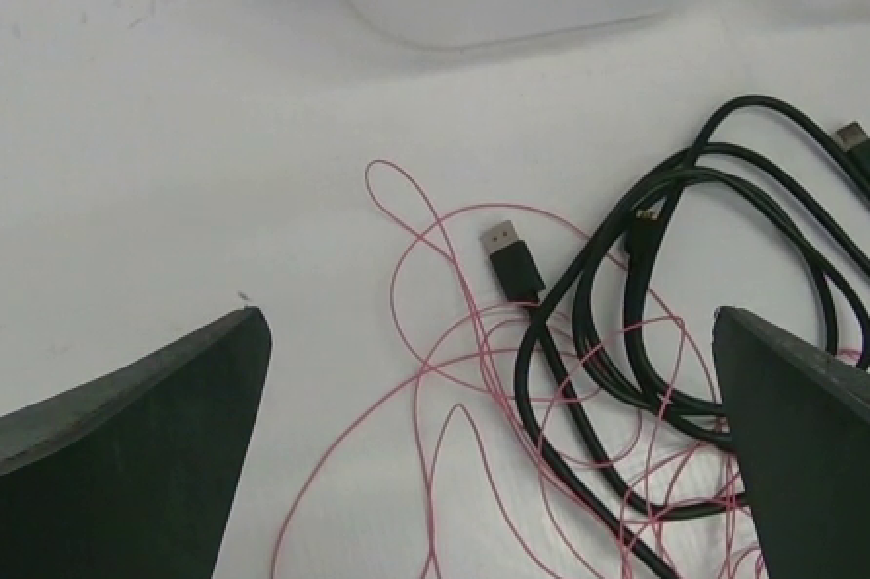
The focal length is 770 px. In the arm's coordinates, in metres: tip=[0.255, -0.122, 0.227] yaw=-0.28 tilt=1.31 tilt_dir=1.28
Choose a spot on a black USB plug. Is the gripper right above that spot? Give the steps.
Black USB plug: pixel (512, 260)
Spot straight below the gripper: (465, 470)
Error right in the picture ≈ 0.020 m
Error up in the picture ≈ 0.099 m
Picture right, in the arm's axes = (cos(yaw), sin(yaw)) = (cos(-0.28), sin(-0.28)) = (0.961, -0.276)
Picture up, in the arm's axes = (-sin(yaw), cos(yaw)) = (0.276, 0.961)
Move = error right * picture right + error up * picture up = 0.020 * (0.961, -0.276) + 0.099 * (0.276, 0.961) = (0.047, 0.090) m
New position = tip + move = (0.255, -0.122) + (0.047, 0.090) = (0.302, -0.032) m
Distance to move = sqrt(0.047^2 + 0.090^2) = 0.102 m
Lined up (within 0.02 m)? 0.102 >= 0.02, so no
